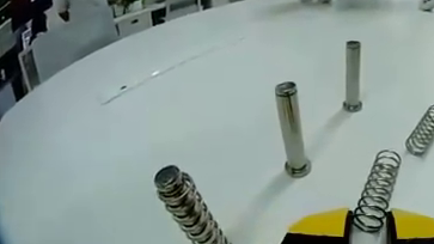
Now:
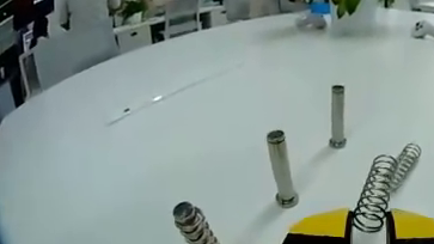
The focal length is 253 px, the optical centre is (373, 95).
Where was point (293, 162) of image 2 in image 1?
[303, 127]
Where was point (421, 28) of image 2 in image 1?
[429, 1]
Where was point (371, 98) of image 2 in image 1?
[384, 64]
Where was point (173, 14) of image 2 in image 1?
[174, 0]
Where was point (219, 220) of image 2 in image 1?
[218, 195]
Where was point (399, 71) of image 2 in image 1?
[411, 39]
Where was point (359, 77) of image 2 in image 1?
[369, 44]
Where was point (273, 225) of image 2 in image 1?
[281, 196]
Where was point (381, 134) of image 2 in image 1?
[399, 98]
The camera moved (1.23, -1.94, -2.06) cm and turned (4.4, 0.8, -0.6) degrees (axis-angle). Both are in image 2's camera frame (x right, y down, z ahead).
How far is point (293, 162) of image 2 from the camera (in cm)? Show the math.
In image 1: (303, 127)
Lens distortion: too large to triangulate
Estimated depth: about 20.9 cm
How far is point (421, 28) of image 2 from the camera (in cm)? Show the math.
In image 1: (429, 1)
Lens distortion: too large to triangulate
Estimated depth: about 77.3 cm
